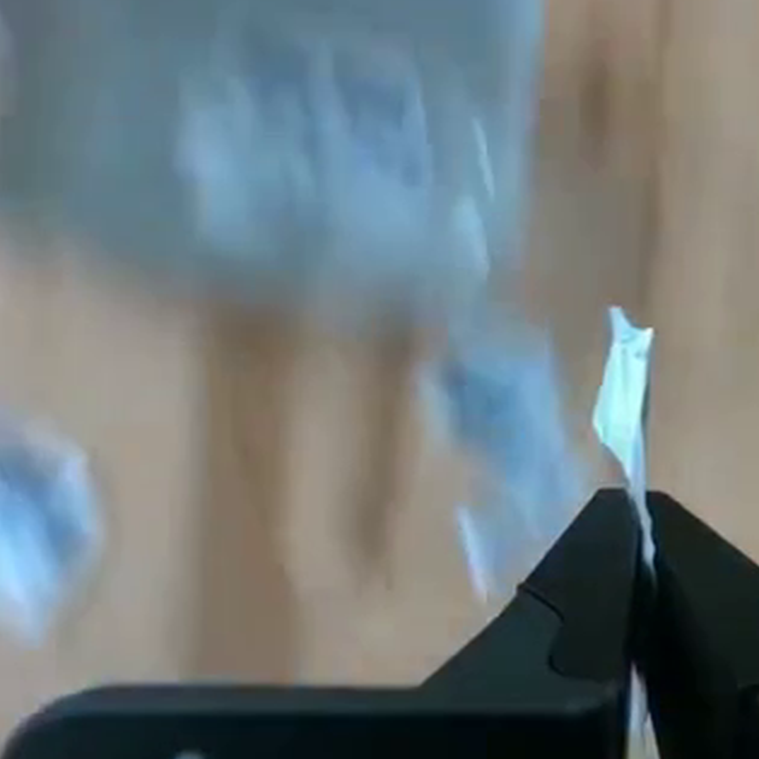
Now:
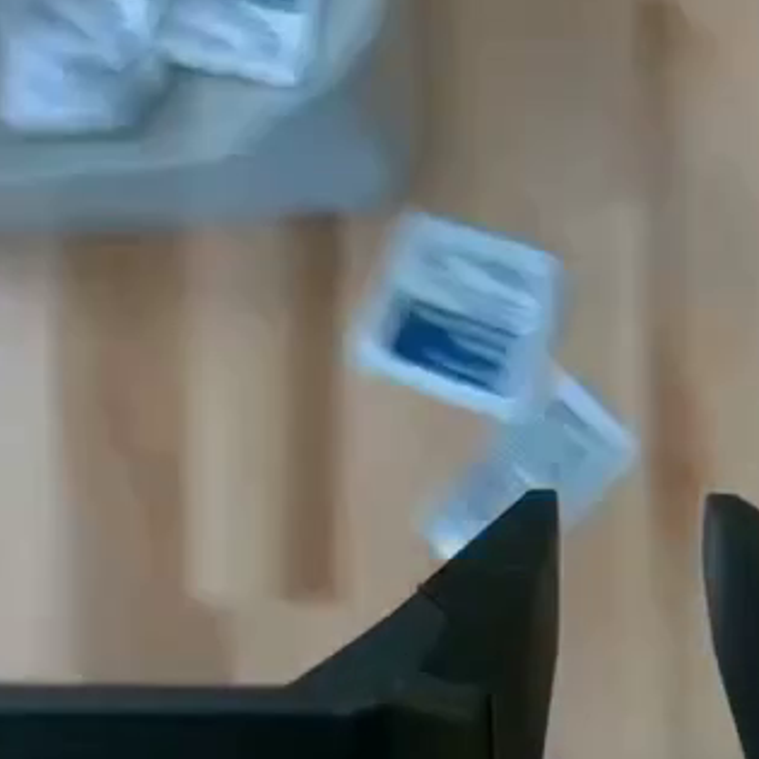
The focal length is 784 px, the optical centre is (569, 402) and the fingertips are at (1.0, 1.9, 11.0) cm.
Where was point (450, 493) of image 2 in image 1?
[475, 513]
